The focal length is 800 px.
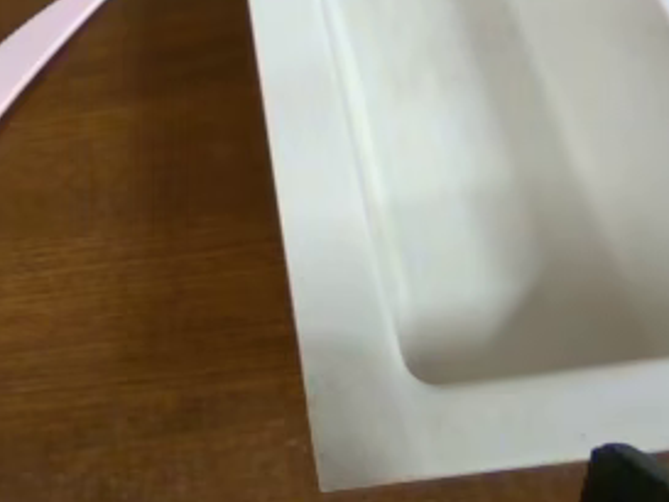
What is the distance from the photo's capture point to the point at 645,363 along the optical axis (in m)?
0.16

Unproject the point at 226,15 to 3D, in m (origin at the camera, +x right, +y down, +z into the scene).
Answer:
(-0.036, -0.078, 0.259)

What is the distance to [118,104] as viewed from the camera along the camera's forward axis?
242 mm

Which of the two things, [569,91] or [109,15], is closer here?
[569,91]

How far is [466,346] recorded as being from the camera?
0.20 m

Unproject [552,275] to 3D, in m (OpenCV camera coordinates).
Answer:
(0.053, 0.006, 0.210)

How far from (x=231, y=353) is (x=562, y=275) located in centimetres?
8.5

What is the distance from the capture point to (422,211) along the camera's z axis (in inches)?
8.65

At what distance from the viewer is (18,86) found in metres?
0.24

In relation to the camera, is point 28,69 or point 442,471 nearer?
point 442,471

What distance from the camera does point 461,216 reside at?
0.717 feet

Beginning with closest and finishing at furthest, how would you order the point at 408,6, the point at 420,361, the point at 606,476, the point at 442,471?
the point at 606,476 → the point at 442,471 → the point at 420,361 → the point at 408,6

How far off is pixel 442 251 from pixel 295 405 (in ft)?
0.18

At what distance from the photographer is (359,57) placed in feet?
0.81

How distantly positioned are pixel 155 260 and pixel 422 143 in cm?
8.2

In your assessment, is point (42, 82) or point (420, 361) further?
point (42, 82)

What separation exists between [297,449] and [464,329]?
5.0 cm

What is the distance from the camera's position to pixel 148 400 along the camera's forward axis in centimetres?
19.8

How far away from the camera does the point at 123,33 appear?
25.6 centimetres

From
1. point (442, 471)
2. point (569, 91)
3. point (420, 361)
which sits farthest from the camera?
point (569, 91)

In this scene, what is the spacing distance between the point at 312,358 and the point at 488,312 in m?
0.06

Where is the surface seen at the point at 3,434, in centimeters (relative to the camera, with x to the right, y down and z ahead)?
(-8.4, 4.7, 19.3)
